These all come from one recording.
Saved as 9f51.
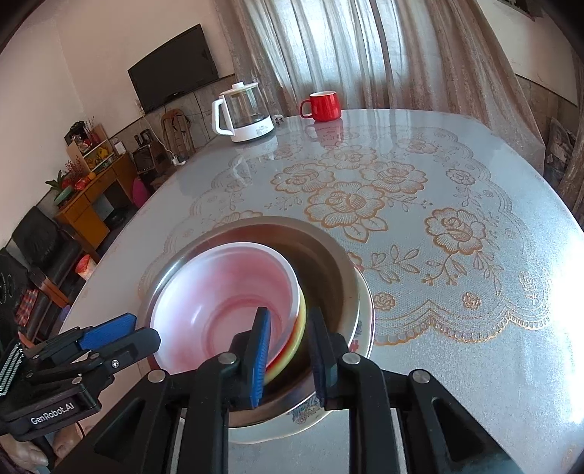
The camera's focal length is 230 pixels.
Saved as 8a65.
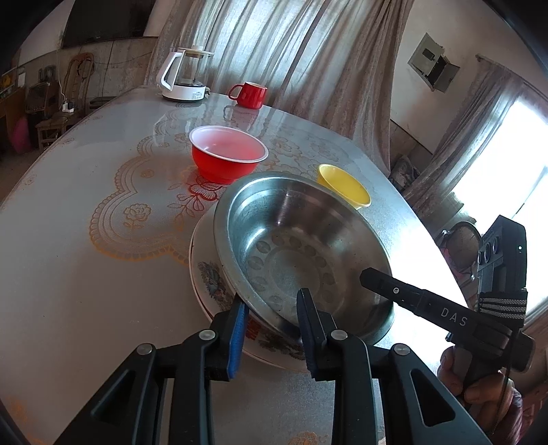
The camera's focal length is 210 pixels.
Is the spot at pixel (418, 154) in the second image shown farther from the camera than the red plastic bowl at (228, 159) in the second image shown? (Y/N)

Y

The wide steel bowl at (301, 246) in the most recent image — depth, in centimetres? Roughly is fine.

That's 21 cm.

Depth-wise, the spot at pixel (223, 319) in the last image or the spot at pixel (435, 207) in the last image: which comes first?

The closer one is the spot at pixel (223, 319) in the last image.

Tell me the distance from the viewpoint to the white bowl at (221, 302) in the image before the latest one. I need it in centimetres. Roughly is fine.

Looks like 19 cm.

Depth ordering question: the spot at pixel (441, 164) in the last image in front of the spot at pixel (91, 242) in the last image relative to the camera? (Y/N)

N

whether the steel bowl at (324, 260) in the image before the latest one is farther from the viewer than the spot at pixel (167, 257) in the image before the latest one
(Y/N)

N

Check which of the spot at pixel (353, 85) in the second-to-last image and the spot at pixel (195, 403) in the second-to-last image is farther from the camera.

Looks like the spot at pixel (353, 85) in the second-to-last image.

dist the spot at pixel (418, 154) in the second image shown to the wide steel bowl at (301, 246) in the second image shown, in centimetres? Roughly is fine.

Roughly 299 cm.

